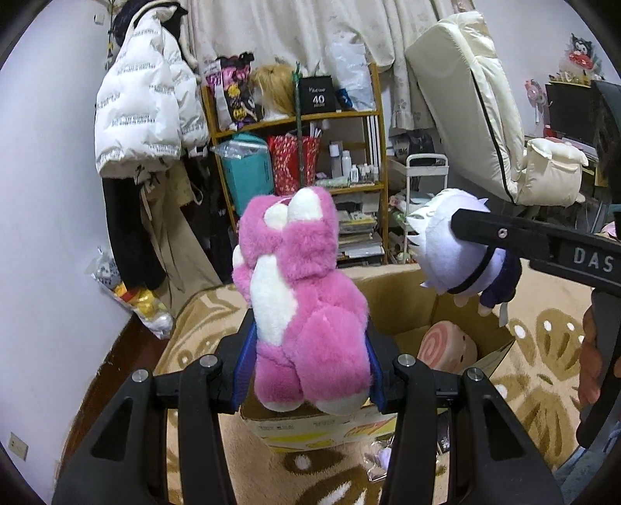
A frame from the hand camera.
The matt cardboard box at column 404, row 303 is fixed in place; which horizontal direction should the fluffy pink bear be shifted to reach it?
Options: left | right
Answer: right
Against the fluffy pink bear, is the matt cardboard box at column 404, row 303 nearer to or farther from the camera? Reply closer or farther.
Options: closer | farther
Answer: farther
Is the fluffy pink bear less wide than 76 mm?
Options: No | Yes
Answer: Yes
